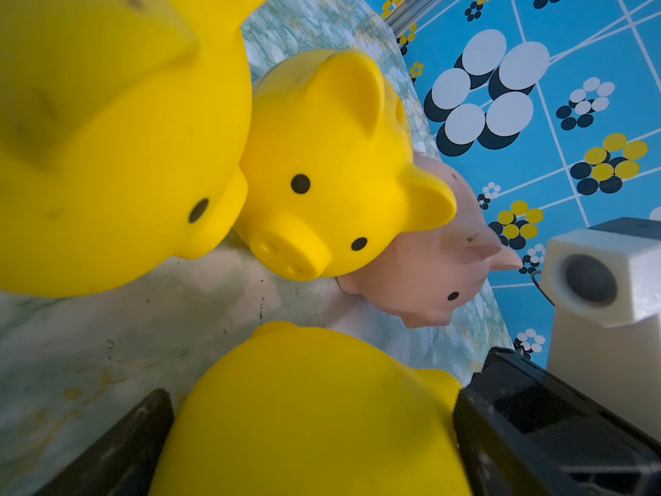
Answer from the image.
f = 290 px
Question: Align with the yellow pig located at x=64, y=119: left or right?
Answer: Left

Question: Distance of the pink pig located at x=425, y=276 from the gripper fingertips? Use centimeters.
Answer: 11.9 cm

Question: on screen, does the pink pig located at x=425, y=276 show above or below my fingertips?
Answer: Above

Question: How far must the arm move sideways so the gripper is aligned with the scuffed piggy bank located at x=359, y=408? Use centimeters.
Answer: 1.4 cm to the right

